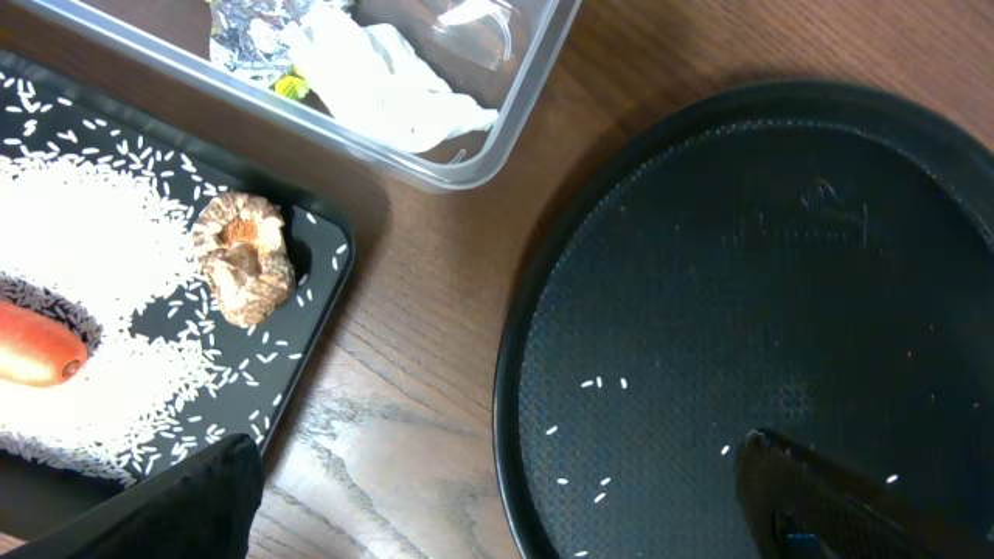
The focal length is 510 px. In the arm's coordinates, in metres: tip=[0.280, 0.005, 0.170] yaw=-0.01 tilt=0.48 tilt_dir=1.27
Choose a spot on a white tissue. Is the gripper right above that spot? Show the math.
White tissue: at (392, 101)
Going straight down, the gripper lands at: (450, 344)
Offset right in the image ≈ -0.030 m
Offset up in the image ≈ 0.121 m
Image right, in the arm's axes = (cos(yaw), sin(yaw)) = (cos(-0.01), sin(-0.01)) = (1.000, -0.010)
Image up, in the arm's axes = (-sin(yaw), cos(yaw)) = (0.010, 1.000)
Move = offset right × image right + offset up × image up = -0.030 × (1.000, -0.010) + 0.121 × (0.010, 1.000) = (-0.029, 0.121) m
Target = tip + move = (0.280, 0.005) + (-0.029, 0.121) = (0.251, 0.126) m
Distance to move = √((-0.029)² + 0.121²) = 0.124 m
Lined up (within 0.02 m)? 0.124 ≥ 0.02, so no
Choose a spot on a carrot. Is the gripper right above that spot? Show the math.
Carrot: at (42, 351)
Going straight down, the gripper lands at: (450, 344)
Offset right in the image ≈ -0.187 m
Offset up in the image ≈ 0.000 m
Image right, in the arm's axes = (cos(yaw), sin(yaw)) = (cos(-0.01), sin(-0.01)) = (1.000, -0.010)
Image up, in the arm's axes = (-sin(yaw), cos(yaw)) = (0.010, 1.000)
Move = offset right × image right + offset up × image up = -0.187 × (1.000, -0.010) + 0.000 × (0.010, 1.000) = (-0.187, 0.002) m
Target = tip + move = (0.280, 0.005) + (-0.187, 0.002) = (0.093, 0.007) m
Distance to move = √((-0.187)² + 0.002²) = 0.187 m
Lined up (within 0.02 m)? 0.187 ≥ 0.02, so no
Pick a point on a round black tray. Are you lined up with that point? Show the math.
Round black tray: at (757, 288)
Going straight down, the gripper lands at: (450, 344)
Offset right in the image ≈ 0.176 m
Offset up in the image ≈ 0.031 m
Image right, in the arm's axes = (cos(yaw), sin(yaw)) = (cos(-0.01), sin(-0.01)) = (1.000, -0.010)
Image up, in the arm's axes = (-sin(yaw), cos(yaw)) = (0.010, 1.000)
Move = offset right × image right + offset up × image up = 0.176 × (1.000, -0.010) + 0.031 × (0.010, 1.000) = (0.176, 0.029) m
Target = tip + move = (0.280, 0.005) + (0.176, 0.029) = (0.456, 0.034) m
Distance to move = √(0.176² + 0.029²) = 0.178 m
Lined up (within 0.02 m)? 0.178 ≥ 0.02, so no
